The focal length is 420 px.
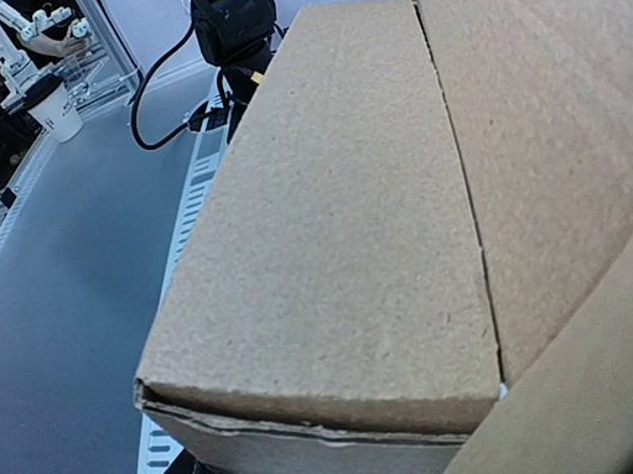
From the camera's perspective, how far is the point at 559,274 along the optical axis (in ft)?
0.140

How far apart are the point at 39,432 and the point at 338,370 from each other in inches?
14.56

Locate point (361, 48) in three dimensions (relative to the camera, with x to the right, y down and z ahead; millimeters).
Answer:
(14, -59, 122)

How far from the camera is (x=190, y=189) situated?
42.2cm

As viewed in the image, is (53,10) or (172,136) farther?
(53,10)

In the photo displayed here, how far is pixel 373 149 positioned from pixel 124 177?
48.2 cm

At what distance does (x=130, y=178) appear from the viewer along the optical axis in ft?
1.589

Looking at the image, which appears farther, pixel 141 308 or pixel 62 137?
pixel 62 137

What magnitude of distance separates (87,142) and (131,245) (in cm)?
33.7

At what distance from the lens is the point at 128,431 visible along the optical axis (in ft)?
0.872

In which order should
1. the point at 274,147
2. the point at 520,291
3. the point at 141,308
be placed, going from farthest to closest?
the point at 141,308 > the point at 274,147 > the point at 520,291

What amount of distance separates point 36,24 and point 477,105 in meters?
1.253

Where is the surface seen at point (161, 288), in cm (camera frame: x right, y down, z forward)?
(-13.3, 4.5, 34.6)

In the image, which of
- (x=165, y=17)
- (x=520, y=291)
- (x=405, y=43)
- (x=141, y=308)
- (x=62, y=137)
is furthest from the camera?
(x=62, y=137)

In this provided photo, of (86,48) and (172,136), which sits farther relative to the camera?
(86,48)

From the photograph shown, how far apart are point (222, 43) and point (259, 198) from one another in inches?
15.16

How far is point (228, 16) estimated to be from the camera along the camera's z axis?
0.386 meters

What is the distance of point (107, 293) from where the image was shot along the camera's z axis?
36.5 cm

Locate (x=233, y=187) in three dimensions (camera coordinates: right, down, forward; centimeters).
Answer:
(-1.6, -0.9, 7.9)

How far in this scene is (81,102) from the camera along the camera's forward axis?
0.770m

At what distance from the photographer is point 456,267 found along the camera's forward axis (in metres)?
0.060

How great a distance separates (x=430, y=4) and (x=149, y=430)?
0.984ft

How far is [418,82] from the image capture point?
0.103 meters
